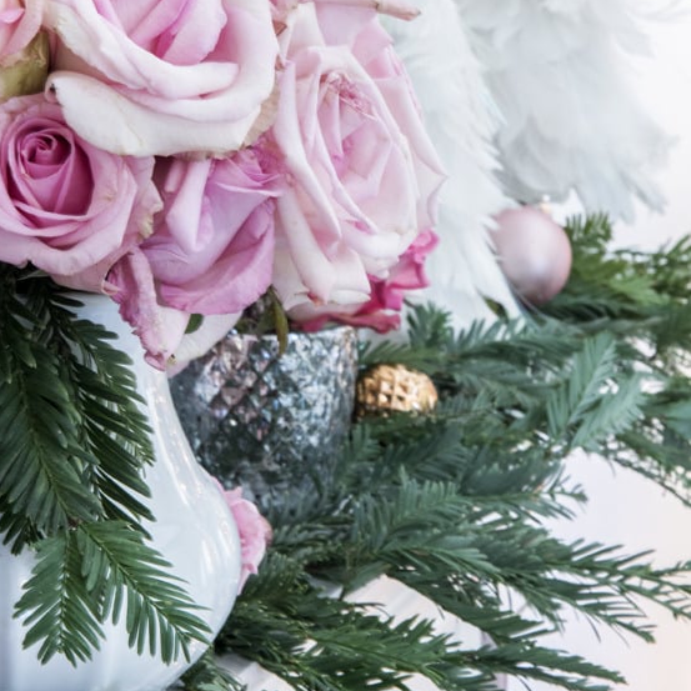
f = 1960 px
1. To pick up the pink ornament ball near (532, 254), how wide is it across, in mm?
Looks like 39 mm.
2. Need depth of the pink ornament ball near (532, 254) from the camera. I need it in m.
The camera is 1.027 m from the pink ornament ball near (532, 254).
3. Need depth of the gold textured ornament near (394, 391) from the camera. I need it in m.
0.854 m or so.
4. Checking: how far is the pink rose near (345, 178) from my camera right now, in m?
About 0.588 m from the camera.
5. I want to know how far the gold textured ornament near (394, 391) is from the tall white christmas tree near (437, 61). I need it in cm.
About 20.7 cm.
